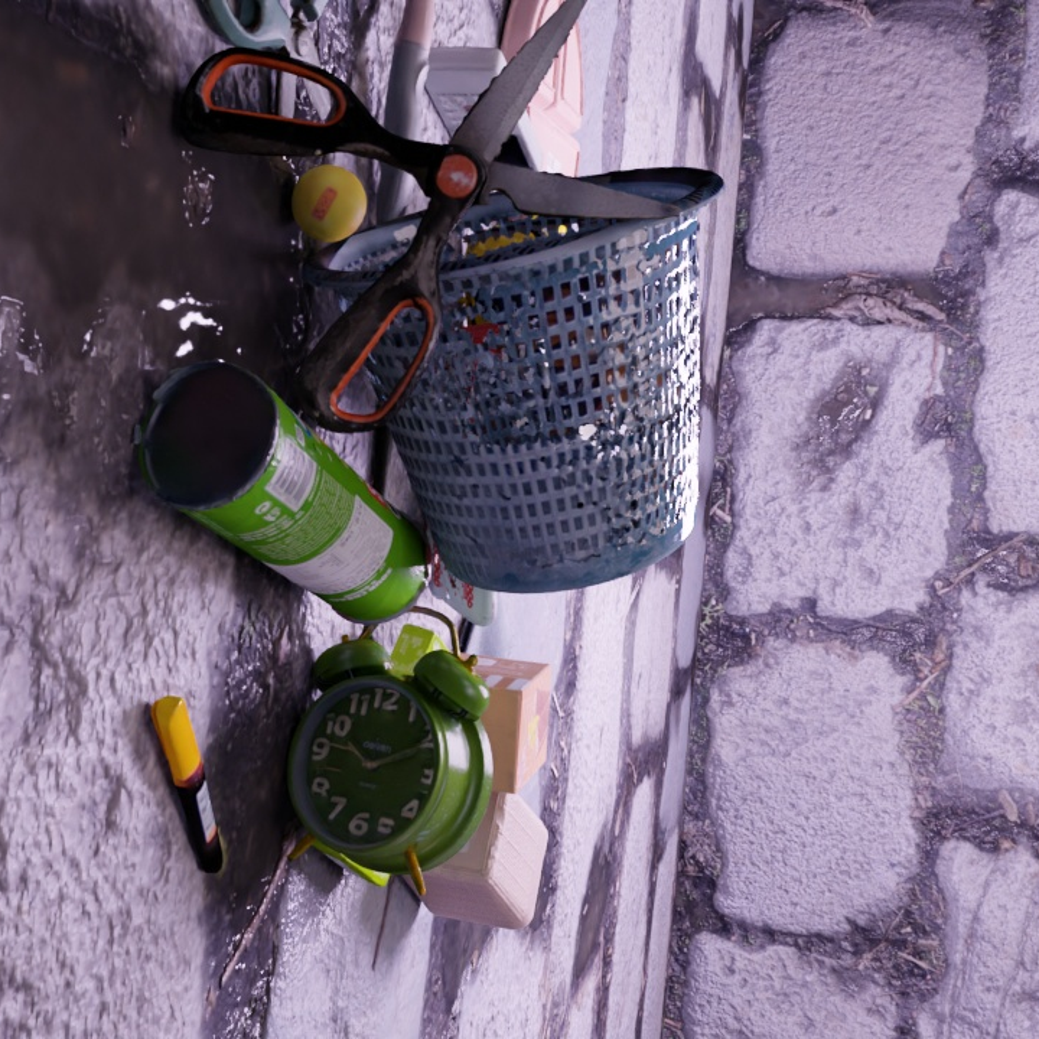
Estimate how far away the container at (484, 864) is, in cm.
100.9
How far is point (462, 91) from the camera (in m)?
0.920
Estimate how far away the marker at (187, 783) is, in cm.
64.8
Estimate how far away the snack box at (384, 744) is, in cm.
87.0
